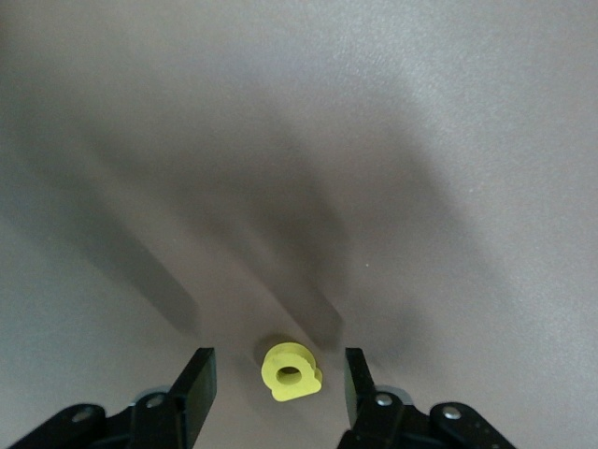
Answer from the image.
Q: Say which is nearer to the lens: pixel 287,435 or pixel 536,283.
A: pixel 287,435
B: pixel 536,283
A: B: pixel 536,283
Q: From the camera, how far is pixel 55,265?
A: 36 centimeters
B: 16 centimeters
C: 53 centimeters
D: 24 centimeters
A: B: 16 centimeters
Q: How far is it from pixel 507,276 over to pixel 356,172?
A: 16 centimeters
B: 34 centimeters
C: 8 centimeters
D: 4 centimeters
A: C: 8 centimeters
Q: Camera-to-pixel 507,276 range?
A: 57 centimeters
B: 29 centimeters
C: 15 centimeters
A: C: 15 centimeters
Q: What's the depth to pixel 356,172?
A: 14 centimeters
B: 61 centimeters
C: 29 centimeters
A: A: 14 centimeters
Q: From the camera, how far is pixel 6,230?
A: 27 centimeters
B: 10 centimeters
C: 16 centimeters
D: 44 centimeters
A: C: 16 centimeters
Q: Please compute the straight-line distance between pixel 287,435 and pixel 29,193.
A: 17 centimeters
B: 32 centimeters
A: A: 17 centimeters
